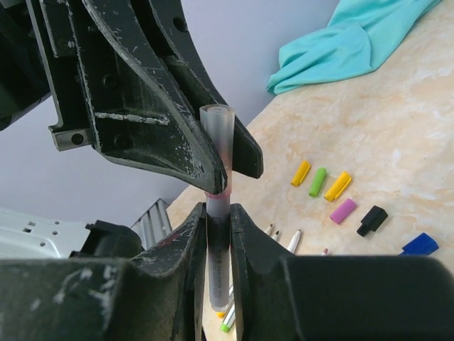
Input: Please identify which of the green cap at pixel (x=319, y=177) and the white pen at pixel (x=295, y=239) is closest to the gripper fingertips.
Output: the white pen
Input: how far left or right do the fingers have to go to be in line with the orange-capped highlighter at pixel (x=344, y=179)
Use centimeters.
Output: right 14.6 cm
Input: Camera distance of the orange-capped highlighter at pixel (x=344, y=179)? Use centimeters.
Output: 33.5 cm
